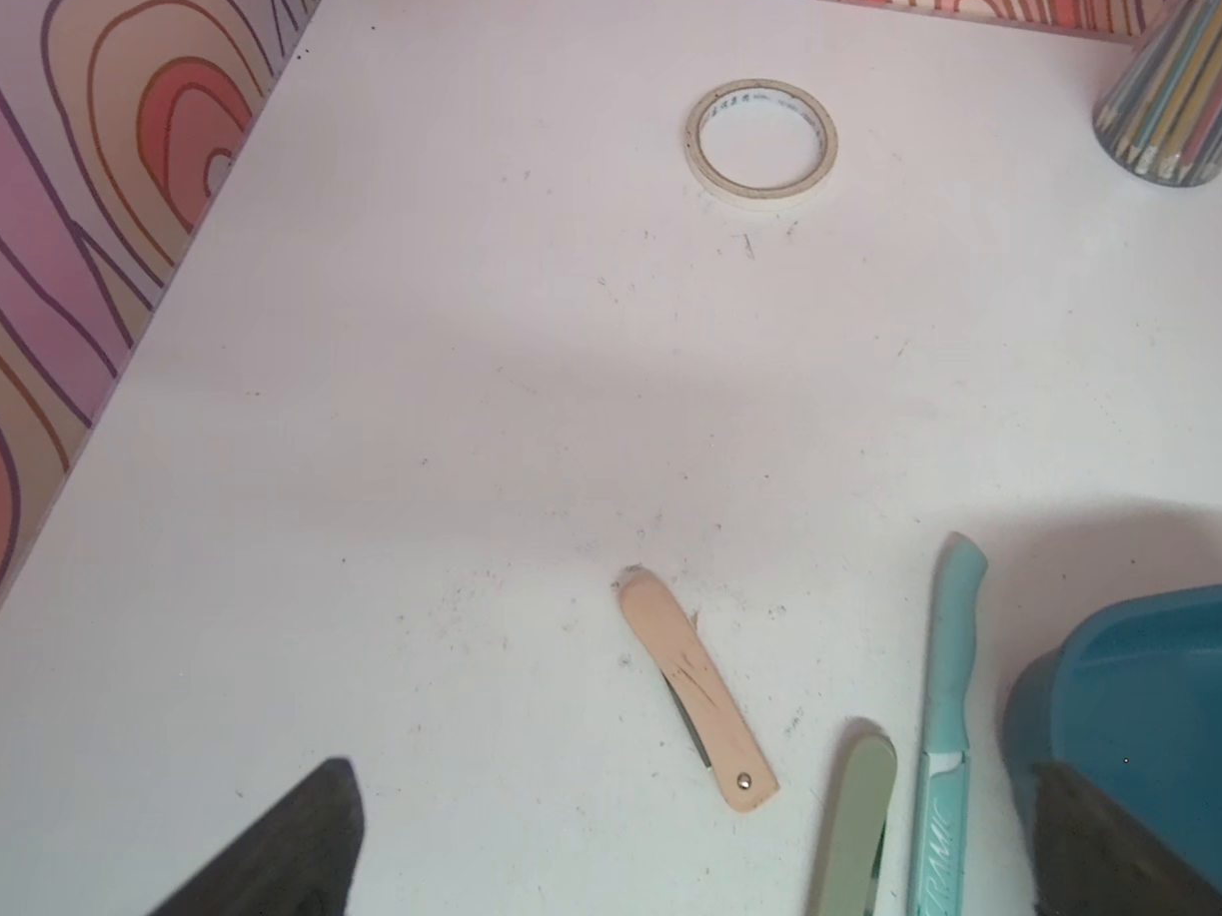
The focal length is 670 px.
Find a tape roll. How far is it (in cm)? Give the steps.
Location: (752, 89)
Edge pixels: (684, 144), (836, 144)
Size in pixels = 836 − 684 = 152 px
True size ≈ 9.1 cm
Depth = focal length × true size / size in pixels = 670 × 9.1 / 152 = 40.1 cm
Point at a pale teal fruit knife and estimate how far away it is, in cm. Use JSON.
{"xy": [958, 575], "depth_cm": 30.0}
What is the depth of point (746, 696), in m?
0.29
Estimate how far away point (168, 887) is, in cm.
25.4
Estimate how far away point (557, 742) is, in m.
0.28
